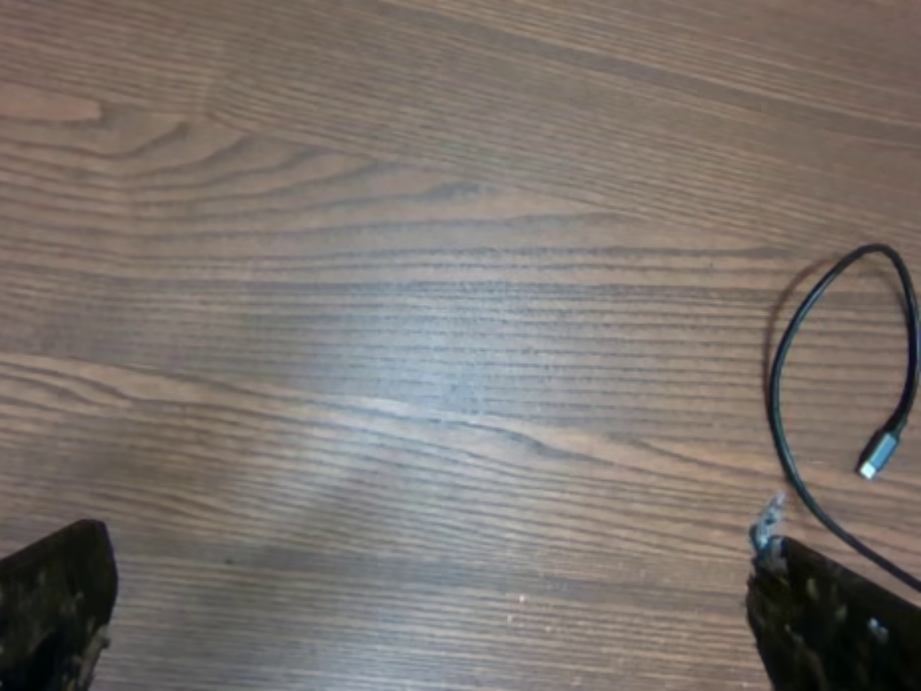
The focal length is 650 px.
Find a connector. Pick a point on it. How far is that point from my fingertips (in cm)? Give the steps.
Where the fingertips would meet: at (437, 562), depth ≈ 9.5 cm
Connector: at (884, 444), depth ≈ 36.2 cm
Ahead = object depth - fingertip depth = 36.2 - 9.5 = 26.7 cm
Right of the fingertips ≈ 24.8 cm
Down from the fingertips ≈ 2.9 cm
Straight-line distance = sqrt(ahead^2 + right^2 + down^2) = sqrt(26.7^2 + 24.8^2 + 2.9^2) = 36.6 cm
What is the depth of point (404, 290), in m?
0.324
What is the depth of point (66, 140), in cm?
30.1
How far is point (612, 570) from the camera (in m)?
0.324
